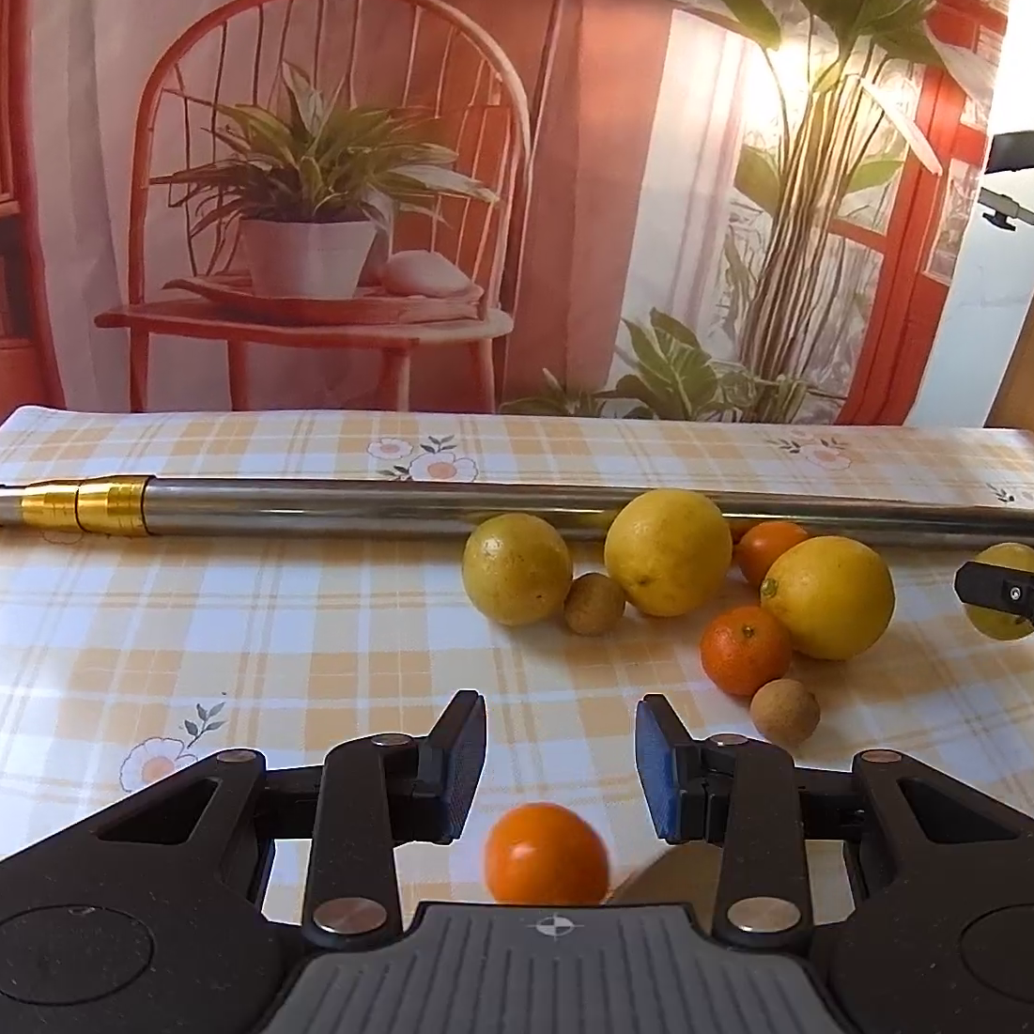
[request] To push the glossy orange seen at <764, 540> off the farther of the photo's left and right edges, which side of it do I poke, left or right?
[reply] right
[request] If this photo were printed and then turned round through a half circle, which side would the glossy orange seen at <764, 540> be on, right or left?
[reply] left
